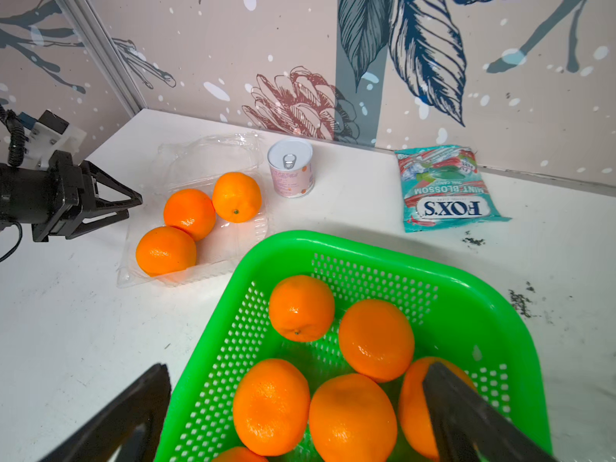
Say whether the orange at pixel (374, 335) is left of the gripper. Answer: No.
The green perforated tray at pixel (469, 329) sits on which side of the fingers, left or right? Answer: Right.
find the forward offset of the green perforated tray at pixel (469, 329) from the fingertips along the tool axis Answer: 12.0 centimetres.
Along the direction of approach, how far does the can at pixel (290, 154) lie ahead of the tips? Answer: 36.3 centimetres.
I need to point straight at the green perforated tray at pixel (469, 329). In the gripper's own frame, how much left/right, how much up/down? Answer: 16.4 centimetres to the right, 10.4 centimetres down.
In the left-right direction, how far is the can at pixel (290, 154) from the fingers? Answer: 1.5 centimetres to the left.
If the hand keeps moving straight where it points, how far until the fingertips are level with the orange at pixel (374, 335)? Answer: 12.1 centimetres.
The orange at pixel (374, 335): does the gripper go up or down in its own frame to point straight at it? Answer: Down.
